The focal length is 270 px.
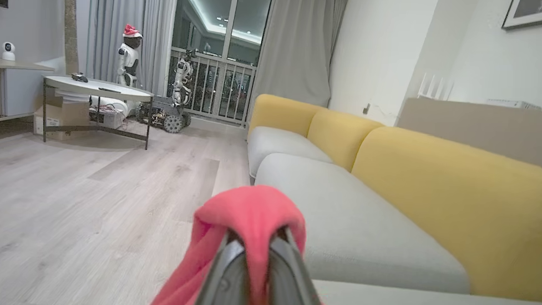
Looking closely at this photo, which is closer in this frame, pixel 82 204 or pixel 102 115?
pixel 82 204

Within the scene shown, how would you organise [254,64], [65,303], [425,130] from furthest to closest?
[254,64] > [425,130] > [65,303]

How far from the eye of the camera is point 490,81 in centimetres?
176.4

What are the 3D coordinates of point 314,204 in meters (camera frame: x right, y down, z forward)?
(0.157, 0.190, 1.010)

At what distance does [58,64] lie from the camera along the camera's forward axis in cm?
268.8

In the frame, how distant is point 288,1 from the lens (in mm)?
3652

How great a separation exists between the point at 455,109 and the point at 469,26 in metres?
0.939

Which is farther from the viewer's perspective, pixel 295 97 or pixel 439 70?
pixel 295 97

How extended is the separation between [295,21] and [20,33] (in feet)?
9.593

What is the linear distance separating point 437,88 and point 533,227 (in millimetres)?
1532

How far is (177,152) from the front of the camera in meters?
2.538

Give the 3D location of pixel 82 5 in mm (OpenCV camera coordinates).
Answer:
(-2104, -1645, 2983)

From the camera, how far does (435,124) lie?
1631 mm

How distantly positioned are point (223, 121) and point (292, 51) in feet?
4.618

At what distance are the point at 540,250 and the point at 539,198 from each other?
142 millimetres

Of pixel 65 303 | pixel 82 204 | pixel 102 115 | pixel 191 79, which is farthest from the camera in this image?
pixel 191 79

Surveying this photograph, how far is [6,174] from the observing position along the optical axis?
4.616 feet

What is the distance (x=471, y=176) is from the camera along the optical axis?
98.4 cm

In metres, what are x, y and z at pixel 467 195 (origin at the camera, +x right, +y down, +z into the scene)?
(0.667, 0.146, 0.968)

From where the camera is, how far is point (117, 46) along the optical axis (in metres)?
3.405

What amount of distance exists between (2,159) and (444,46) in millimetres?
2999

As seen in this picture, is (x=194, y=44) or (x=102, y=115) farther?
(x=194, y=44)

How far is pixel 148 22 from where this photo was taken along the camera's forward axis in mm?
3529
